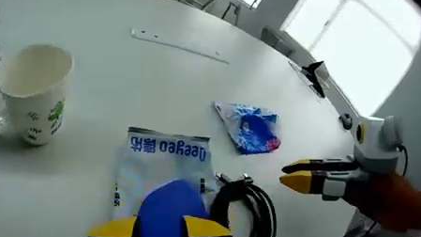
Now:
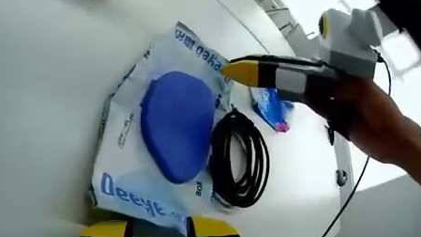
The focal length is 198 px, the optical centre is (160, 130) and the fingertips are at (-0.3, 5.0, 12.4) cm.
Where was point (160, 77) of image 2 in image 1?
[140, 209]
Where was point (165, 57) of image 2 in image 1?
[135, 182]
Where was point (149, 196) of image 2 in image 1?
out of view
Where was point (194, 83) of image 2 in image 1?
[173, 188]
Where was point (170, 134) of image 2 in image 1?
out of view
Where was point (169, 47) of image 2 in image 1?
[133, 166]
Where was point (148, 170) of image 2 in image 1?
out of view
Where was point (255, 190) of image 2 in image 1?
out of view
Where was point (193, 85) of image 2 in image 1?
[173, 191]
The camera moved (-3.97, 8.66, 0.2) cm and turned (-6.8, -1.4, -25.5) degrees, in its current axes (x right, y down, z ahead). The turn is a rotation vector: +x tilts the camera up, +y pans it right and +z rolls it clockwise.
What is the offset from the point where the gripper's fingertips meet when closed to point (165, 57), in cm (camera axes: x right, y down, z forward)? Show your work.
In image 1: (135, 182)
Lens distortion: small
With the camera's turn undone = (135, 182) rotated by (6.8, 1.4, 25.5) degrees = (126, 144)
Parallax in y = 144 − 57 = 87 px
Pixels from centre = 144 − 130 = 14 px
Depth = (focal length × move down − pixels from centre × move ahead) ÷ parallax = (198 × 8.66 − 14 × 0.2) ÷ 87 = (1714.68 − 2.8) ÷ 87 = 1711.88 ÷ 87 = 19.7 cm
Right of the camera ≈ 0.5 cm
Down from the camera ≈ -7.5 cm
Offset = (right, down, depth) − fingertips = (0.5, -7.5, 19.7) − (-0.3, 5.0, 12.4) = (0.8, -12.5, 7.3) cm
Between the fingers? no
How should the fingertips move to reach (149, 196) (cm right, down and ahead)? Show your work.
In image 1: out of view, so can't triangulate
Depth ≈ 13.2 cm
Right of the camera ≈ -0.8 cm
Down from the camera ≈ 4.6 cm
Offset = (right, down, depth) − fingertips = (-0.8, 4.6, 13.2) − (-0.3, 5.0, 12.4) = (-0.5, -0.4, 0.8) cm
Between the fingers? maybe
